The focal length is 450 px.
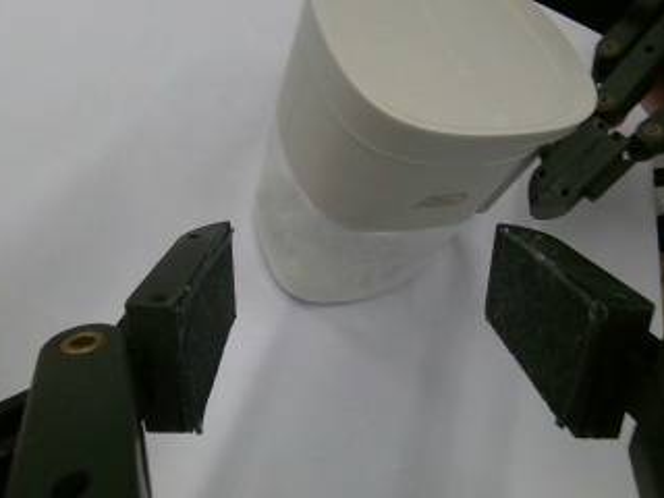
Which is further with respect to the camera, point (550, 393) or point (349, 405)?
point (349, 405)

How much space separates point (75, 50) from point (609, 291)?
267 mm

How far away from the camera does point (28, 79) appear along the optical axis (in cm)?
21.7

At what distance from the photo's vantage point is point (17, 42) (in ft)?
0.744

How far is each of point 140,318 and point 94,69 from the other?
0.216 metres

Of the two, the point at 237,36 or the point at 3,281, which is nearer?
the point at 3,281

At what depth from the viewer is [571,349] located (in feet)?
0.248

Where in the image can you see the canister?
[397,156]

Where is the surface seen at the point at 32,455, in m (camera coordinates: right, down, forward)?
(-0.033, 0.023, 0.048)

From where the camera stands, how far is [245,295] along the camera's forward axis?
0.196 metres

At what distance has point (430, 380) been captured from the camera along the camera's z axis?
202 millimetres

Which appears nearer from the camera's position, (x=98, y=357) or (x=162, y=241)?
(x=98, y=357)

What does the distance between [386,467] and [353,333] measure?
56 millimetres

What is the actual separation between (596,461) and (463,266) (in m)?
0.106

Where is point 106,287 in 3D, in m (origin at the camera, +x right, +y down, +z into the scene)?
(-0.092, 0.016, 0.180)

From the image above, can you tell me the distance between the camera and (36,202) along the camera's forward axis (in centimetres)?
18.9

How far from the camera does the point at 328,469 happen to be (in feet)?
0.565

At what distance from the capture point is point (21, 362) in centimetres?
15.9
